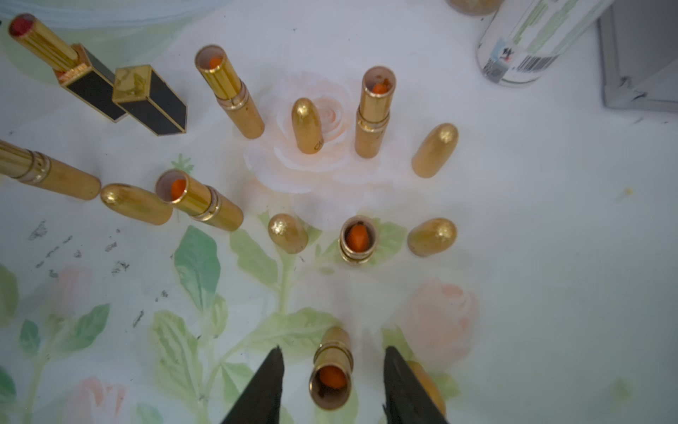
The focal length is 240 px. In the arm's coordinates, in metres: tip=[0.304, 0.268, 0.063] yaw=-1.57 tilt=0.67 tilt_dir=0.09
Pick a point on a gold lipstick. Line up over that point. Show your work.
Gold lipstick: pixel (213, 64)
Where the gripper would land: (335, 349)
Error right in the picture ≈ -0.063 m
Error up in the picture ≈ 0.128 m
Picture right, in the arm's axes = (cos(yaw), sin(yaw)) = (cos(-1.57), sin(-1.57)) = (0.001, -1.000)
Picture up, in the arm's axes = (-sin(yaw), cos(yaw)) = (1.000, 0.001)
Move = error right × picture right + error up × picture up = -0.063 × (0.001, -1.000) + 0.128 × (1.000, 0.001) = (0.128, 0.063) m
Goal = tip + move = (0.304, 0.268) + (0.128, 0.063) = (0.432, 0.331) m
Distance to move = √(0.128² + 0.063²) = 0.143 m
Lined up to begin with (within 0.02 m)? 0.143 ≥ 0.02, so no
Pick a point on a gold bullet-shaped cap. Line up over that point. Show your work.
Gold bullet-shaped cap: pixel (436, 149)
Where the gripper would land: (335, 349)
Error right in the picture ≈ 0.058 m
Error up in the picture ≈ 0.098 m
Picture right, in the arm's axes = (cos(yaw), sin(yaw)) = (cos(-1.57), sin(-1.57)) = (0.001, -1.000)
Picture up, in the arm's axes = (-sin(yaw), cos(yaw)) = (1.000, 0.001)
Move = error right × picture right + error up × picture up = 0.058 × (0.001, -1.000) + 0.098 × (1.000, 0.001) = (0.098, -0.058) m
Goal = tip + move = (0.304, 0.268) + (0.098, -0.058) = (0.402, 0.210) m
Distance to move = √(0.098² + (-0.058)²) = 0.114 m
Lined up to begin with (within 0.02 m)? 0.114 ≥ 0.02, so no
